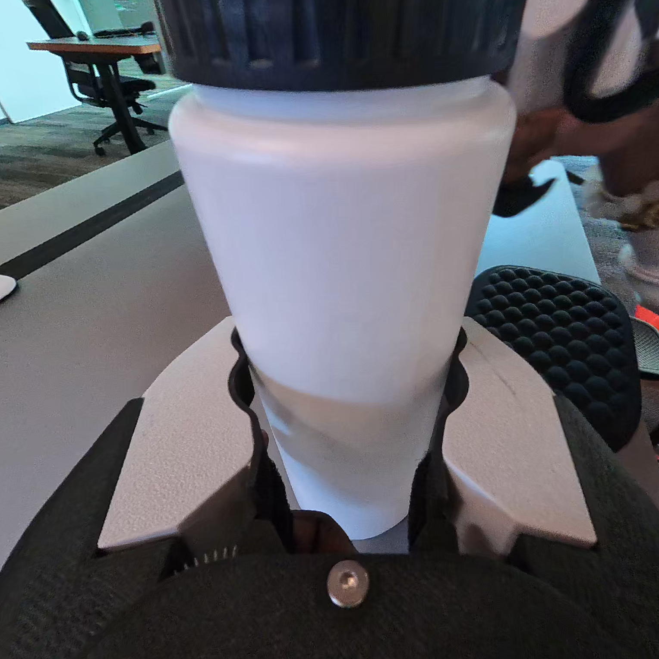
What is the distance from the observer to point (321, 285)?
0.07 meters

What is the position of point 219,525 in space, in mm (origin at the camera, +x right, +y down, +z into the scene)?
(-20, 37, 65)

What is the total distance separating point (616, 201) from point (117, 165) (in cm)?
73.9

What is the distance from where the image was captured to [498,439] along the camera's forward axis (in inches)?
2.86

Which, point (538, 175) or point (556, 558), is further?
point (538, 175)

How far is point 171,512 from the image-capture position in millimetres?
63

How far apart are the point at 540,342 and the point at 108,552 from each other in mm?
264

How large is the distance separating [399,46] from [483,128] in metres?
0.02

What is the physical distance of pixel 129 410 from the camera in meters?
0.09

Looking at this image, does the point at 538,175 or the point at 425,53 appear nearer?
the point at 425,53

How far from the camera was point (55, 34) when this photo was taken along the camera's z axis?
8.511ft

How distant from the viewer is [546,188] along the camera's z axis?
0.17 metres

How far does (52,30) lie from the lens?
2582mm

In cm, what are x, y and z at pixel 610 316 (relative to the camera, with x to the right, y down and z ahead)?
(21.6, -0.9, 25.2)

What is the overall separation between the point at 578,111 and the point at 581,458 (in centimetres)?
10.5

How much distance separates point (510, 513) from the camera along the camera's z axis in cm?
5.8

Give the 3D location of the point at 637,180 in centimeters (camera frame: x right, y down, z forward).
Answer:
(15.3, -7.3, 16.6)

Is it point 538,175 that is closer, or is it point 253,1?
point 253,1

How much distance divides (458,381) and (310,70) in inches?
3.12

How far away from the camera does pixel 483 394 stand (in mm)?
85

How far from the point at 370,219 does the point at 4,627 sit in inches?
3.15
